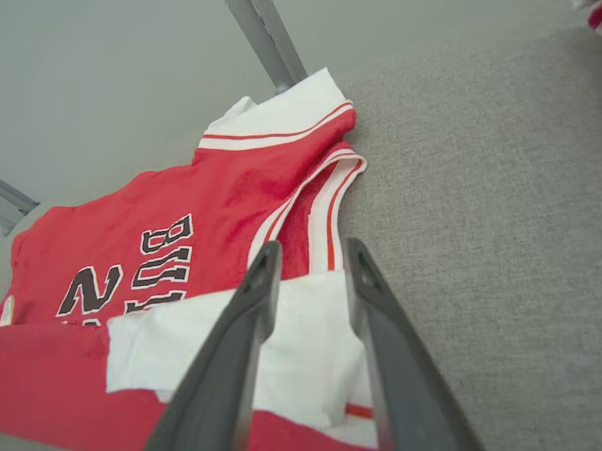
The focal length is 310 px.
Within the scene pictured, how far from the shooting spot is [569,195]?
5.46 inches

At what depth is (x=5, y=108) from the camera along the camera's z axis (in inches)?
29.73

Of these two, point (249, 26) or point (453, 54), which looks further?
point (249, 26)

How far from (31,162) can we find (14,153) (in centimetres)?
4.7

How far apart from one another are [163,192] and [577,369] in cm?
31.0

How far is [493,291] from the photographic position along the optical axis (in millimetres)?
131

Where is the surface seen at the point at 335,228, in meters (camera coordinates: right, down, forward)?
(0.019, 0.002, 0.174)

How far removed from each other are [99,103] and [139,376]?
31.26 inches

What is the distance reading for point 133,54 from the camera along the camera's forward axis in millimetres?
620

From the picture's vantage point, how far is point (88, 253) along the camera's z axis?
11.99 inches

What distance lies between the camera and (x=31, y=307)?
0.300m

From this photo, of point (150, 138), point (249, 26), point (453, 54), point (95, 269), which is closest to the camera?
point (453, 54)

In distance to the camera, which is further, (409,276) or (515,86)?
(515,86)

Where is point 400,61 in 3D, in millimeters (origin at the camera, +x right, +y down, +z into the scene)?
(89, -146, 275)

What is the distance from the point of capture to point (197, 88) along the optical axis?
671 mm

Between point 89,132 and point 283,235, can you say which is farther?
point 89,132

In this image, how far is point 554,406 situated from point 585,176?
103 millimetres

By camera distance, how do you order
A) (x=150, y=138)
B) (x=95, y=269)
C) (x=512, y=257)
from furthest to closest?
(x=150, y=138) → (x=95, y=269) → (x=512, y=257)

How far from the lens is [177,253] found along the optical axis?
0.232 m

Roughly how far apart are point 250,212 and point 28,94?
33.96 inches

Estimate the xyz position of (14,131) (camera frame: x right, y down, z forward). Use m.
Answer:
(-0.781, -0.256, 0.816)

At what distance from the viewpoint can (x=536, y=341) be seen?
0.115m

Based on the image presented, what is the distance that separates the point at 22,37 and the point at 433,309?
0.893m
